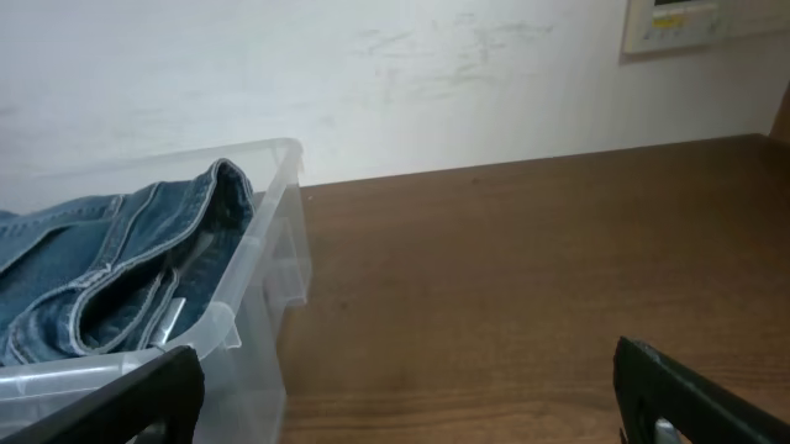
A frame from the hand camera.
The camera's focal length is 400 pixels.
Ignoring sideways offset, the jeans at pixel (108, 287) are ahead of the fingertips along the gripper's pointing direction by 9.8 centimeters.
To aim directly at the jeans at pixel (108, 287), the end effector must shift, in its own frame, down.
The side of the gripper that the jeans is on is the left.
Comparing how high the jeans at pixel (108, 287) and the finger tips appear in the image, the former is higher.
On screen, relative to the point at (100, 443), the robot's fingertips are higher.
